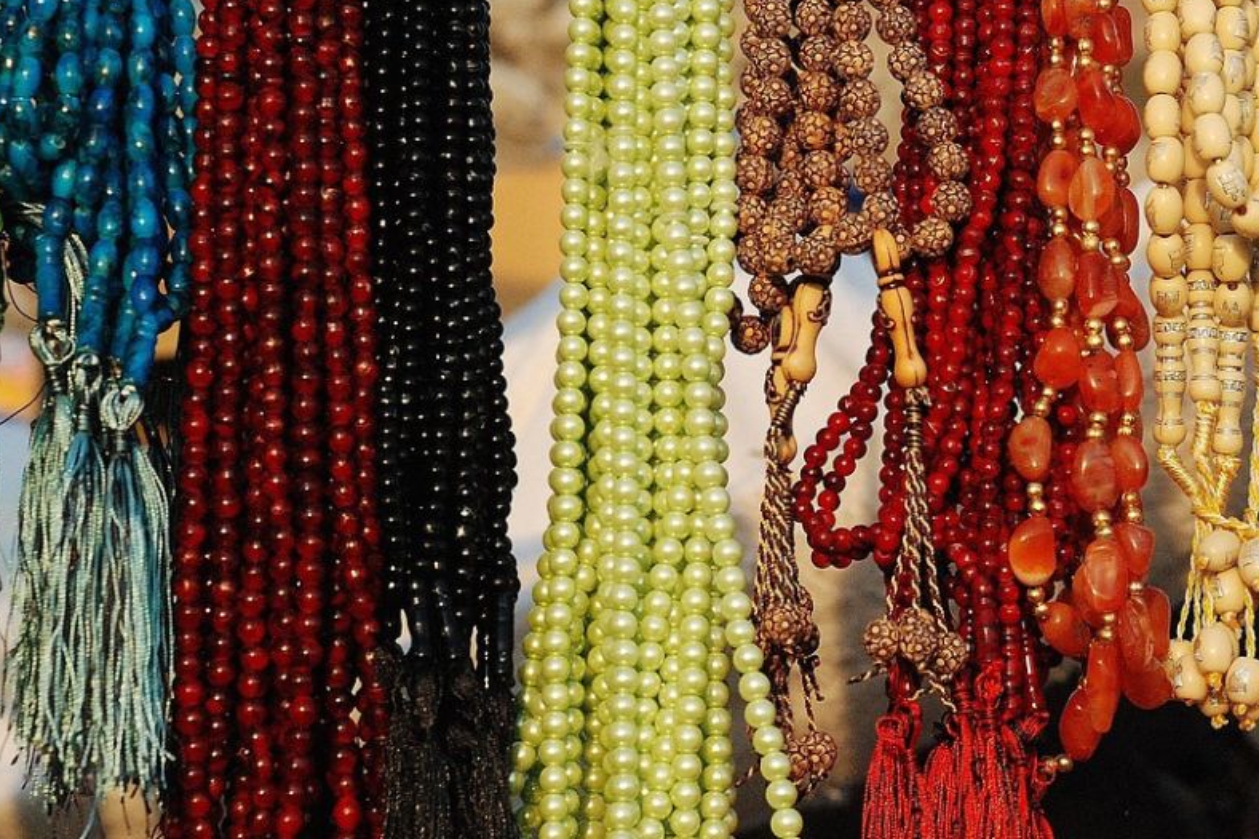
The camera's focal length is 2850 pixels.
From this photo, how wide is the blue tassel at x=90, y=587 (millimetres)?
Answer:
26
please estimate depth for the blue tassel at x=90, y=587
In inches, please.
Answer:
19.8
